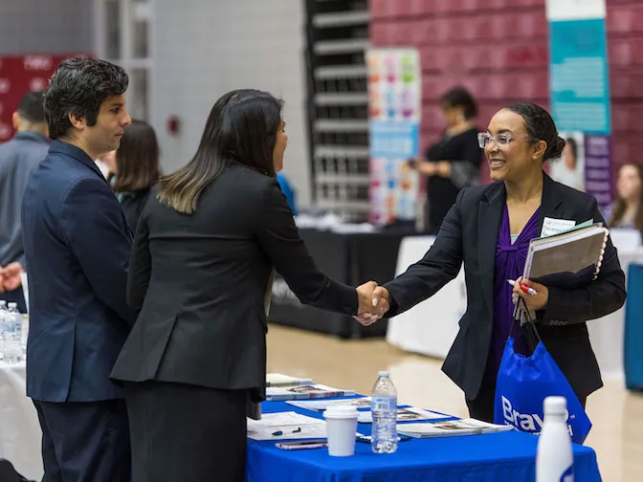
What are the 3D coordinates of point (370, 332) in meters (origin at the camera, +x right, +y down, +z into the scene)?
(0.36, 0.66, 14.28)

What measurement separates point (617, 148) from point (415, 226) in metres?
1.71

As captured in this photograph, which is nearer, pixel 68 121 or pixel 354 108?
pixel 68 121

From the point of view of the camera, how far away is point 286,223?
4.51 meters

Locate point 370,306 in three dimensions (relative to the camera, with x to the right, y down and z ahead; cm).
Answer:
(13, 17, 512)

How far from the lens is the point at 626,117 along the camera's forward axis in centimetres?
1442

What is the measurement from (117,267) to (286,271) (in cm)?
54

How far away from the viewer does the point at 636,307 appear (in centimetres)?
1113

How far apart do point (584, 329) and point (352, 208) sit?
13635mm

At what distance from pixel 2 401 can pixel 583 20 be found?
779cm

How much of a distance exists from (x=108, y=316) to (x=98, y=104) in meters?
0.55

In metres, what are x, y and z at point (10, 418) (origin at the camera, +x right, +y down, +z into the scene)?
(-1.00, 0.57, 6.31)

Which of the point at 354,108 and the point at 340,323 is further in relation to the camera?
the point at 354,108

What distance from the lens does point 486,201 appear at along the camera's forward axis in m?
5.56

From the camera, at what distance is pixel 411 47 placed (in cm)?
1772

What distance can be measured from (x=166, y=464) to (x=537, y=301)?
1.17m

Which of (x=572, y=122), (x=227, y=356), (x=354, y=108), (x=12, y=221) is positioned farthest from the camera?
(x=354, y=108)

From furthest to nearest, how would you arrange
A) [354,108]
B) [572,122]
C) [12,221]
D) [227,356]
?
[354,108], [572,122], [12,221], [227,356]

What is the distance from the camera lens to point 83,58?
5.11 m

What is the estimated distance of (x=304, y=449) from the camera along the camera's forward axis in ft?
14.8

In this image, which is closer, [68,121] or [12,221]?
[68,121]

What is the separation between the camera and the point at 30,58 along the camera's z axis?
17495 millimetres

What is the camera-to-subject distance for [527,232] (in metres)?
5.41
